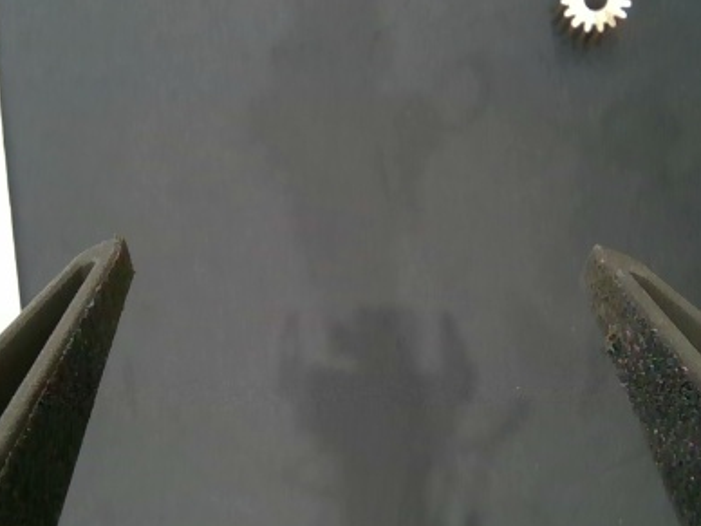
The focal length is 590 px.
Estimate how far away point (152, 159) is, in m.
0.433
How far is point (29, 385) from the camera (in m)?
0.083
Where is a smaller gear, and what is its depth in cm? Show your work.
Position in the image: (595, 0)
Opposite edges: (560, 0), (629, 0)
Span in the image = 629 - 560 = 69 px
True span ≈ 4.2 cm
Distance = focal length · true span / span in the image = 590 · 4.2 / 69 = 35.9 cm
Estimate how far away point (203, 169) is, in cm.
42.9
